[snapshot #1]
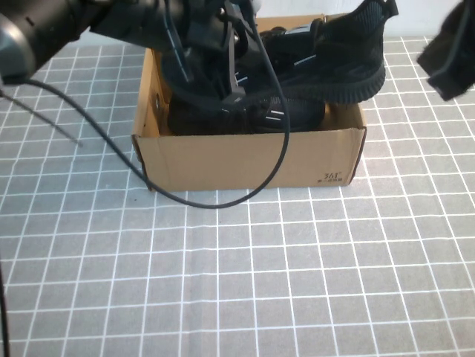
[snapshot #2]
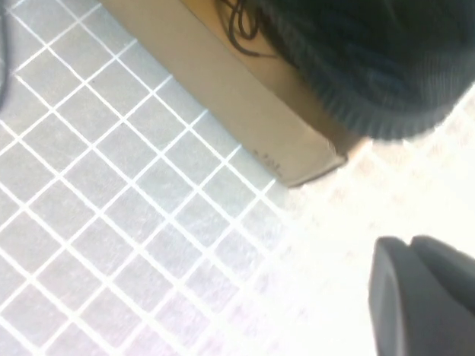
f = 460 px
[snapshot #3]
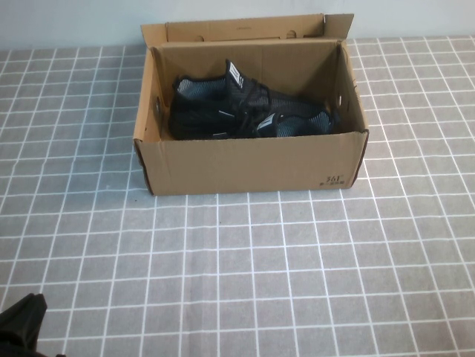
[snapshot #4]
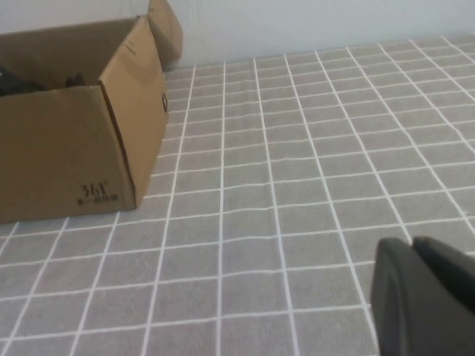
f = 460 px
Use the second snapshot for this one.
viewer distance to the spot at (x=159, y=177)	42.8 centimetres
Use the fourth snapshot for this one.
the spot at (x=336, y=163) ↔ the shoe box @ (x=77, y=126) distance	24.5 centimetres
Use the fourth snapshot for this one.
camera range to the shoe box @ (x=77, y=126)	37.7 centimetres
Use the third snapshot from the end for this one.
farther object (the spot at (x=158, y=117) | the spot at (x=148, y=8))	The spot at (x=158, y=117)
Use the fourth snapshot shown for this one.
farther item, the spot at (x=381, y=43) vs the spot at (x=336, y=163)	The spot at (x=381, y=43)
